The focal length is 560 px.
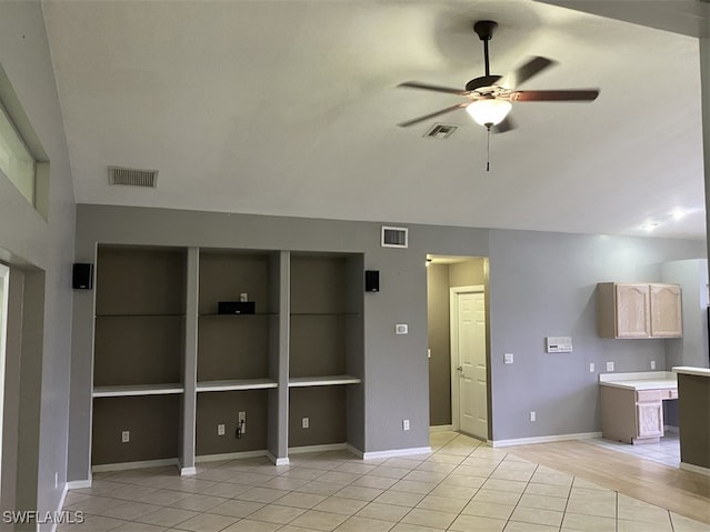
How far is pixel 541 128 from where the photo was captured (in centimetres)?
467

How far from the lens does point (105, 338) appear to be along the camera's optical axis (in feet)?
19.3

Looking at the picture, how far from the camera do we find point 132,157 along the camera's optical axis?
4.66 meters

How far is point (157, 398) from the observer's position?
6021 millimetres

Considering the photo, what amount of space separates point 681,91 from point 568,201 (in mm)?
2238

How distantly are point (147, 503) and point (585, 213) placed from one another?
5700 millimetres

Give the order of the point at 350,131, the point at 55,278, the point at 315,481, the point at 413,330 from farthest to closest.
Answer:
the point at 413,330 → the point at 315,481 → the point at 350,131 → the point at 55,278

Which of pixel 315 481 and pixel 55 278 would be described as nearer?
pixel 55 278

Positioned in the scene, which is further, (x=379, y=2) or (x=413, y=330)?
(x=413, y=330)

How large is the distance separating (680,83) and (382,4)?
2.48 m

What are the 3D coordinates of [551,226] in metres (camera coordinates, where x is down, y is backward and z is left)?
(-0.51, -7.12, -2.51)

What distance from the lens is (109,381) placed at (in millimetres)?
5861

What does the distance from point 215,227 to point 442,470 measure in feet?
11.3

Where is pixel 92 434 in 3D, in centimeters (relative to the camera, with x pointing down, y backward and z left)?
(174, -576, 271)

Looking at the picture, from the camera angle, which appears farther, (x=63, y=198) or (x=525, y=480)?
(x=525, y=480)

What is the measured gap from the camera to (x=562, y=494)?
16.4 ft

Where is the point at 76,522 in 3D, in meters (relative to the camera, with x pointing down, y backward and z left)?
(2.00, -4.34, 2.17)

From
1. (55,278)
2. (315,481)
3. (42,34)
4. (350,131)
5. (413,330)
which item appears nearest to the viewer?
(42,34)

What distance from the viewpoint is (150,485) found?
207 inches

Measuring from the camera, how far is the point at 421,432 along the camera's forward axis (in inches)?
254

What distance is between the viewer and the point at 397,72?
3.71m

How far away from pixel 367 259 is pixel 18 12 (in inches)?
171

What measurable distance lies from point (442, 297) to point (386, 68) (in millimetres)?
4807
